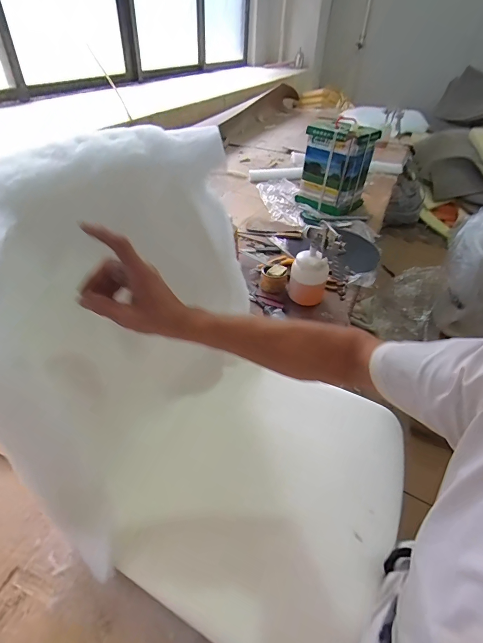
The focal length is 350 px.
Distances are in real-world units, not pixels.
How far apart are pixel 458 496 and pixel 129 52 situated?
2917mm

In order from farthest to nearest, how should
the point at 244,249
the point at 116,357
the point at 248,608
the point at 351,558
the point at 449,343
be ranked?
the point at 244,249
the point at 116,357
the point at 351,558
the point at 248,608
the point at 449,343

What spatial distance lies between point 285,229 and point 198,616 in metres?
1.205

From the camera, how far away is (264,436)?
72.4 centimetres

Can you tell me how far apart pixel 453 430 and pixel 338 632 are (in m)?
0.336

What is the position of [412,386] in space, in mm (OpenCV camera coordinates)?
(167, 64, 342)

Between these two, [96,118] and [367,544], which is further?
[96,118]

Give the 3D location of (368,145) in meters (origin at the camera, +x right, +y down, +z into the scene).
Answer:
(0.489, -0.678, 1.348)

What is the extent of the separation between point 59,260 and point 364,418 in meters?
0.592

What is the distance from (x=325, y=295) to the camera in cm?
109.4

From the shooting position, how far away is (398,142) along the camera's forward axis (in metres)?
2.348

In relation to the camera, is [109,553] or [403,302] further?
[403,302]

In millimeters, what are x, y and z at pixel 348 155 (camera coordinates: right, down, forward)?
(419, -651, 1374)

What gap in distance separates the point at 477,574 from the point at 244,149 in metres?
2.305

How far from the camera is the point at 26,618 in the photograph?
495 mm

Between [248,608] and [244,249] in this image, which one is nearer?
[248,608]

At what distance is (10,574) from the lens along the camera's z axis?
0.532 meters

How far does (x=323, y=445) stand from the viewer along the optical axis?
2.311 feet

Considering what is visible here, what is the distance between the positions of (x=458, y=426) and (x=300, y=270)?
75.8 centimetres

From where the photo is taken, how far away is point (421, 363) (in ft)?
1.105

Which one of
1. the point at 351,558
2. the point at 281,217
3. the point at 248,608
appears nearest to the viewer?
the point at 248,608

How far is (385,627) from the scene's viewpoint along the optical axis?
1.317 feet

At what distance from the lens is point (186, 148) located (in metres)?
0.501
